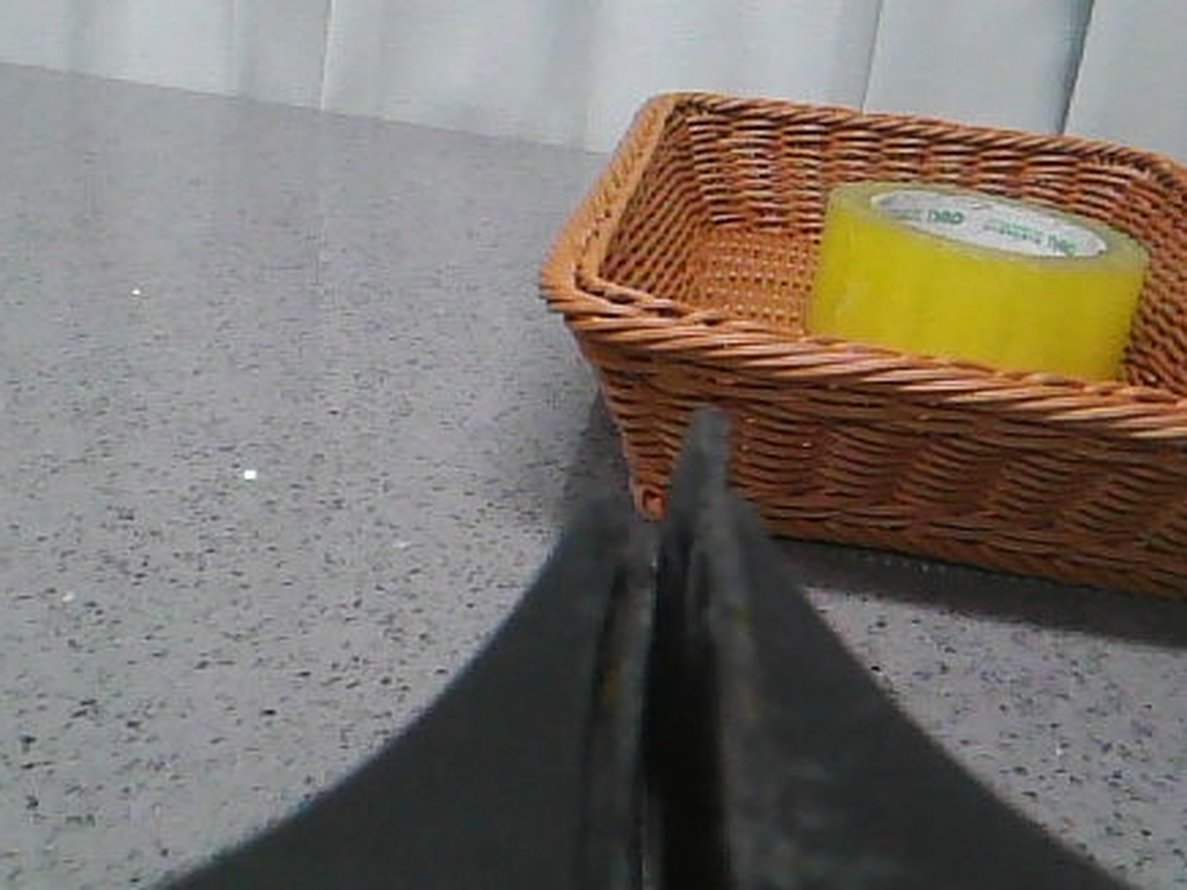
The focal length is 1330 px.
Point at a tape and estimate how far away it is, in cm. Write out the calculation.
Position in the image: (929, 268)
Endpoints: (821, 251), (1135, 306)
Size in pixels = √((1135 − 821)² + (306 − 251)²) = 319 px
Real size ≈ 10.4 cm
Distance = focal length × real size / size in pixels = 1330 × 10.4 / 319 = 43.4 cm
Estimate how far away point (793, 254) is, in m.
0.595
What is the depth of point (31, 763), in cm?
24.2
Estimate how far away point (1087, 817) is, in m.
0.268
